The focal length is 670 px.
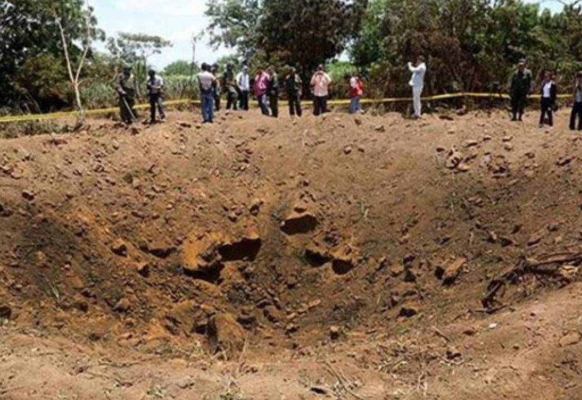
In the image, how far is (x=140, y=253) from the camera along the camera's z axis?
953 cm

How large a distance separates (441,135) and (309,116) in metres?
2.61

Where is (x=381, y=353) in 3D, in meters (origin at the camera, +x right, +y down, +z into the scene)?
(0.81, 1.37, 6.02)

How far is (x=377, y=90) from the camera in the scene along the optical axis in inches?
756

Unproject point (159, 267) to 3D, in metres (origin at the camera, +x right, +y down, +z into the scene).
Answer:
(-1.87, 0.96, 9.53)

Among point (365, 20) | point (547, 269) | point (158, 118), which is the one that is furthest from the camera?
point (365, 20)

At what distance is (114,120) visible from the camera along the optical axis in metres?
16.2

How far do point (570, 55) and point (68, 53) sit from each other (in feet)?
45.3

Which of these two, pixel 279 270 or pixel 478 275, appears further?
pixel 279 270

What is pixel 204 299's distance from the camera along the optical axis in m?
9.47

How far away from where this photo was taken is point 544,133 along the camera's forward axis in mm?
10430

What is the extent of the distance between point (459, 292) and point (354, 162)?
154 inches

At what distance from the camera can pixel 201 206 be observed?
10.6 metres

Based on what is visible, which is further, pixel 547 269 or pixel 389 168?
pixel 389 168

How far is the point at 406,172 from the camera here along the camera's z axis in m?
10.7

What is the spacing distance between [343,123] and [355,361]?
22.4 feet

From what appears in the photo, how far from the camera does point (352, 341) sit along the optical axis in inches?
282

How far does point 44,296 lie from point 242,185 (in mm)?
4168

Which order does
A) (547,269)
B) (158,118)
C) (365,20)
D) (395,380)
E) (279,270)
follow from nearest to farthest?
(395,380) → (547,269) → (279,270) → (158,118) → (365,20)

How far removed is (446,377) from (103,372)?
286cm

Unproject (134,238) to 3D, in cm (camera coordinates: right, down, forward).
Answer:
(-227, 56, 972)

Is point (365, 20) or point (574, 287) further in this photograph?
point (365, 20)

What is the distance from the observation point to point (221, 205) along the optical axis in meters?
10.7
